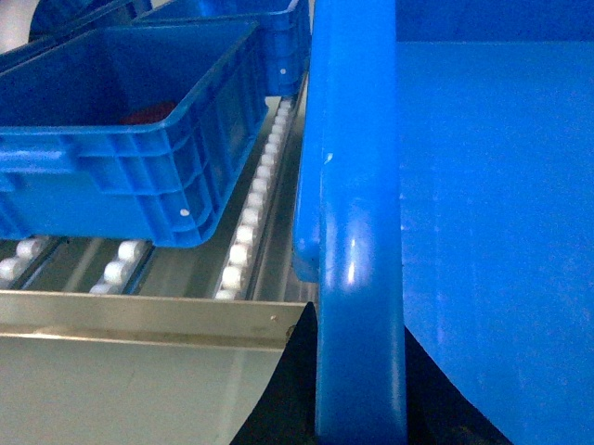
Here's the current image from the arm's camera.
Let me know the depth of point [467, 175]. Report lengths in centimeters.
25.1 centimeters

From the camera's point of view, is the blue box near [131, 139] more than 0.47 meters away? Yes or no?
no

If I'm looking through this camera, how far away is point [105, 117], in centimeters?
72.8 centimeters

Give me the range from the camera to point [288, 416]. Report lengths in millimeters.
65 millimeters

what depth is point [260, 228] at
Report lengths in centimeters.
52.5 centimeters

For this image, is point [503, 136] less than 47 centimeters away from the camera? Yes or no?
yes

